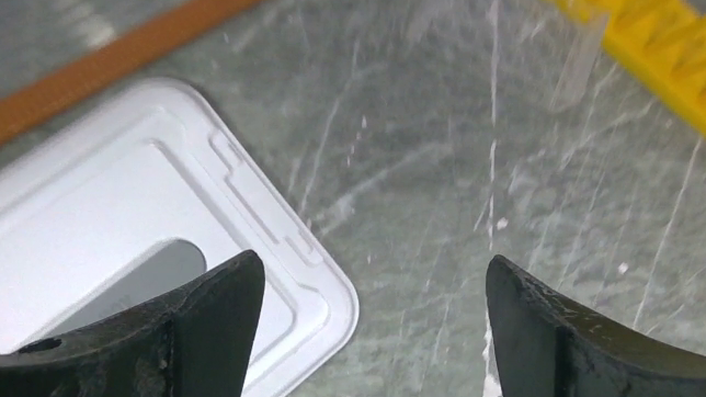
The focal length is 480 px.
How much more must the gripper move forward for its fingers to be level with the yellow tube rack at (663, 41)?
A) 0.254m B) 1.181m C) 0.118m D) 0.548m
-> A) 0.254m
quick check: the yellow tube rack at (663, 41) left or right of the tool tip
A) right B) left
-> A) right
